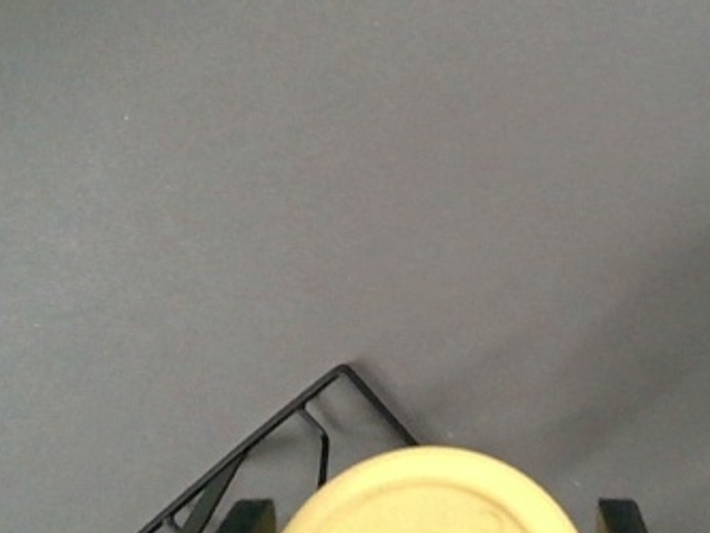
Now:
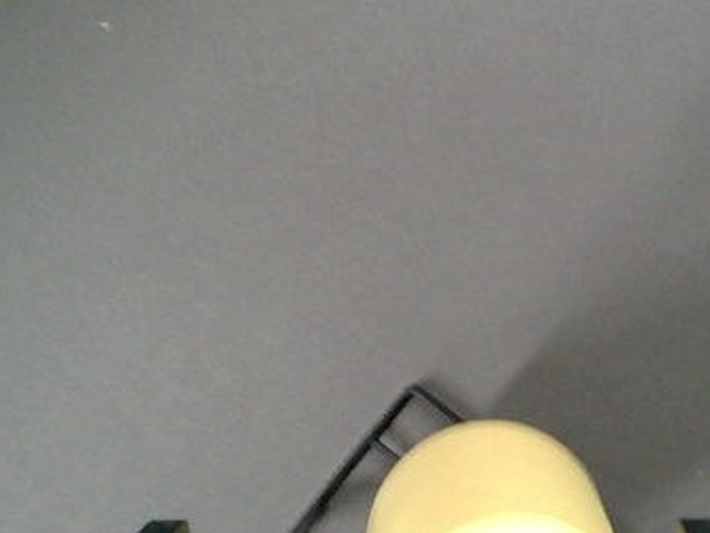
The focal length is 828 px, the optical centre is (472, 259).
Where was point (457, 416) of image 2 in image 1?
[377, 400]
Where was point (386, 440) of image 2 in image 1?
[311, 407]
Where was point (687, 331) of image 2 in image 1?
[593, 362]
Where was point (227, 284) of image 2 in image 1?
[191, 243]
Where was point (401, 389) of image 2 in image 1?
[333, 365]
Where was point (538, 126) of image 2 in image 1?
[500, 157]
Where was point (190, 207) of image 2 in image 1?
[169, 167]
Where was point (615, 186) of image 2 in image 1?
[557, 224]
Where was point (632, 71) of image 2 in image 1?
[594, 124]
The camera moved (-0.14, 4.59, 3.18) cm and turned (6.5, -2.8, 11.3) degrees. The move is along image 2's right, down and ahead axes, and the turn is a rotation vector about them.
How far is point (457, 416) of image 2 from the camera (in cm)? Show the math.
Match in image 1: (377, 400)
Lens distortion: small
Without the rotation = (377, 400) rotated by (-6.5, 2.8, -11.3) degrees = (455, 510)
Shift in y = 510 - 416 = 94 px
Pixels from centre = 510 - 259 = 251 px
Depth = (focal length * move down - pixels from centre * move ahead) / shift = (828 * 4.59 - 251 * 3.18) / 94 = (3800.52 - 798.18) / 94 = 3002.34 / 94 = 31.9 cm
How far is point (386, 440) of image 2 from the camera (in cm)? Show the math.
Match in image 1: (311, 407)
Lens distortion: small
Without the rotation = (311, 407) rotated by (-6.5, 2.8, -11.3) degrees = (390, 530)
Shift in y = 530 - 440 = 90 px
Pixels from centre = 530 - 259 = 271 px
Depth = (focal length * move down - pixels from centre * move ahead) / shift = (828 * 4.59 - 271 * 3.18) / 90 = (3800.52 - 861.78) / 90 = 2938.74 / 90 = 32.7 cm
